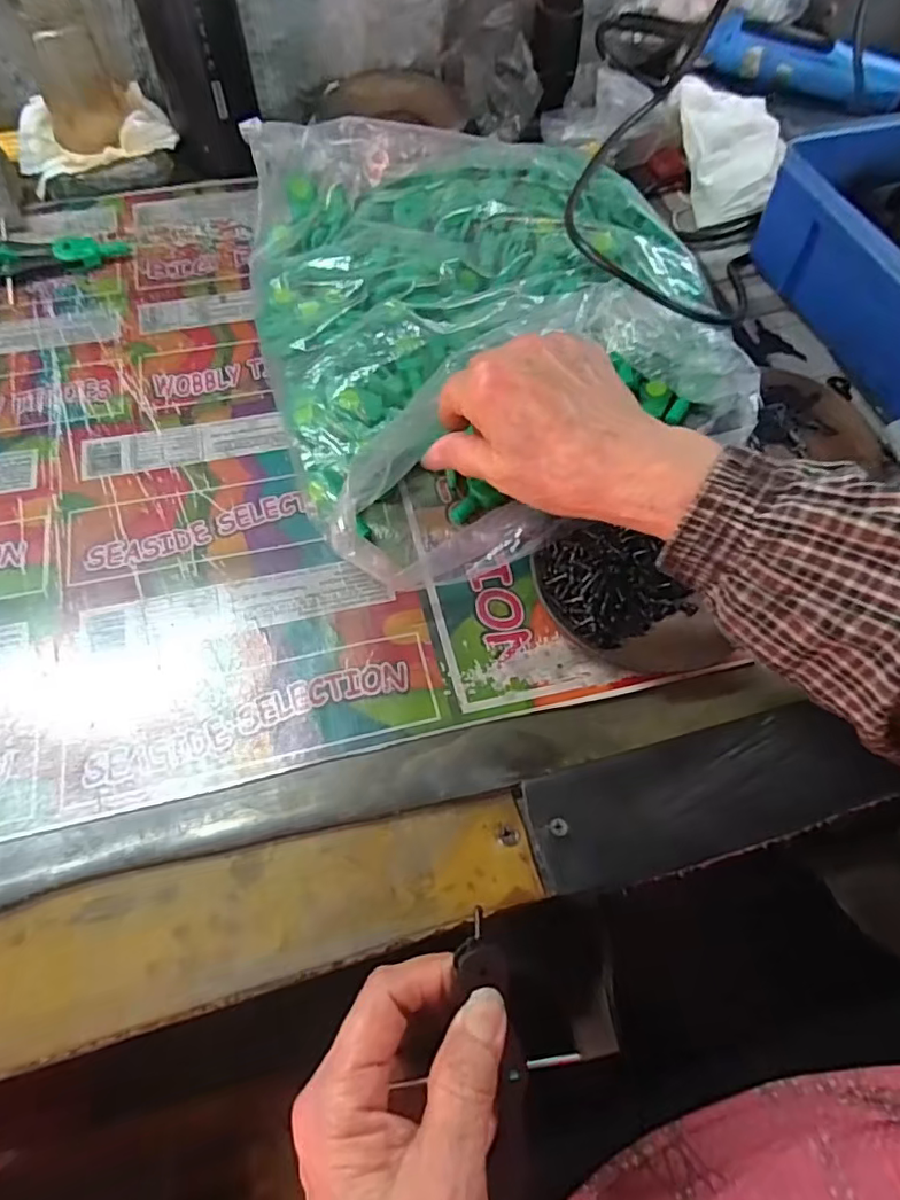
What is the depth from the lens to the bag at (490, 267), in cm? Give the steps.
Edges: (264, 363), (753, 363)
Real size across the view ≈ 29.2 cm
Size in pixels = 753 - 264 = 489 px
Focal length ≈ 640 px
Depth = focal length × real size / size in pixels = 640 × 29.2 / 489 = 38.2 cm
